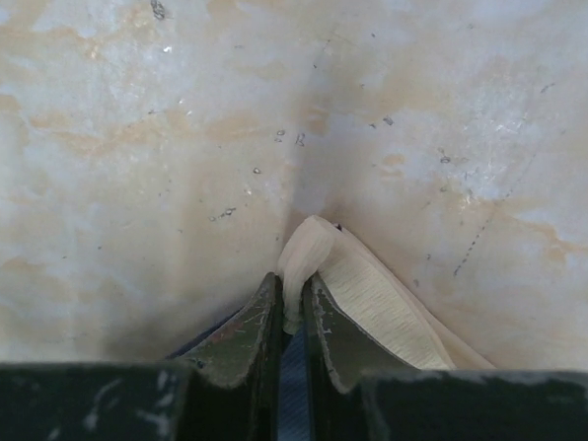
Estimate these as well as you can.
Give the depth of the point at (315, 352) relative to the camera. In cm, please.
8.1 centimetres
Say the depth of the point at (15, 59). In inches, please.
5.7 inches
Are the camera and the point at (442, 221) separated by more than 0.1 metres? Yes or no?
yes
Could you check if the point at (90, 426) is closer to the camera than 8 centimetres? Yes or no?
yes
